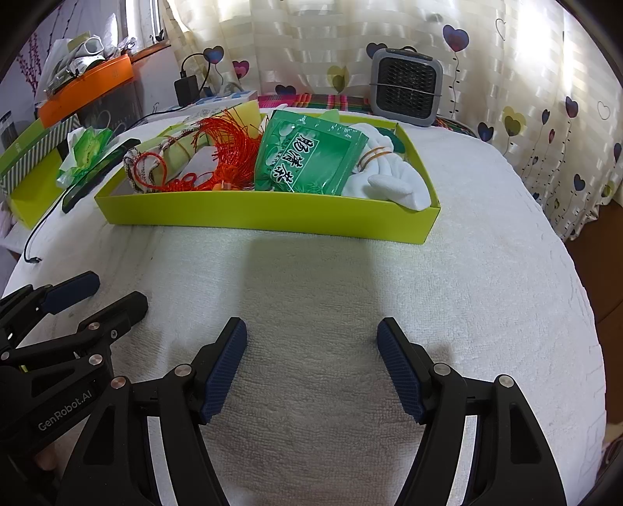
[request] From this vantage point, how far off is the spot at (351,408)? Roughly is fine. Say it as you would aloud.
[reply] Ninety-five millimetres.
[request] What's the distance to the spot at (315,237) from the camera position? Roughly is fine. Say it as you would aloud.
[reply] One hundred fifty-eight millimetres.
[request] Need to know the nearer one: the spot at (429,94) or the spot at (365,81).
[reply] The spot at (429,94).
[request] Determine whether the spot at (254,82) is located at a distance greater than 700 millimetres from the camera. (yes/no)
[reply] No.
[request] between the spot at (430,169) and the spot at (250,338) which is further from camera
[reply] The spot at (430,169).
